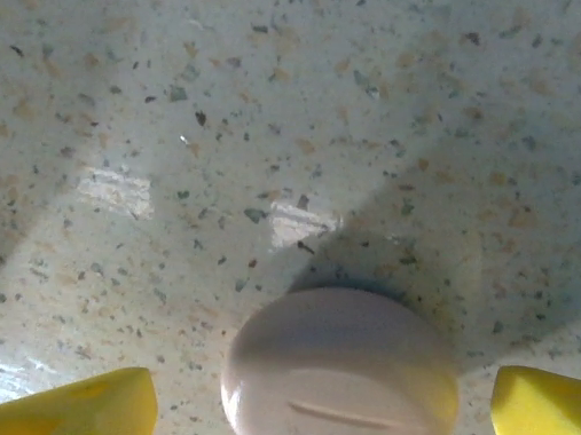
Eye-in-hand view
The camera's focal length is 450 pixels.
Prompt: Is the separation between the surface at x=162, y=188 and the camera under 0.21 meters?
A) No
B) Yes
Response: B

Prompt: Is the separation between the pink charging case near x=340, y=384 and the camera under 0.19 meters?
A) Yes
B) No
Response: A

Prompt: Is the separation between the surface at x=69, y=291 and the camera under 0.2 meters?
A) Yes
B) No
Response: A

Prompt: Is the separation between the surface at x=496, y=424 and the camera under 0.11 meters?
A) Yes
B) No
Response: A

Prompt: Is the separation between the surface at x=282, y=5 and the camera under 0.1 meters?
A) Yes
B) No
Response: A

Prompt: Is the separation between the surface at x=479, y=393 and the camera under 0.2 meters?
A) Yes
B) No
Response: A

